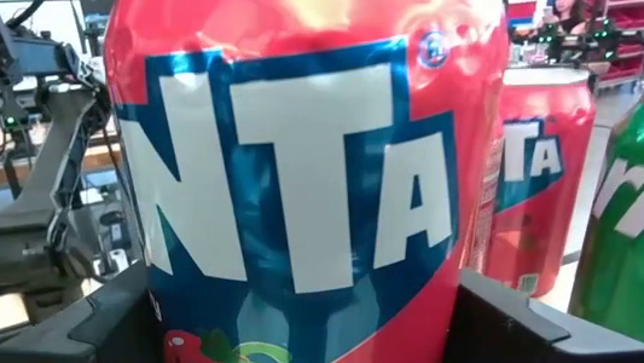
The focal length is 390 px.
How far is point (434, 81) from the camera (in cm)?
5.4
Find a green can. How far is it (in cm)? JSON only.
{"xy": [614, 291], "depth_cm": 15.1}
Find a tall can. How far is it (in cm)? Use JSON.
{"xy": [306, 96], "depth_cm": 5.2}
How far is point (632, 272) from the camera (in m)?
0.143
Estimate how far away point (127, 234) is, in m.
2.013
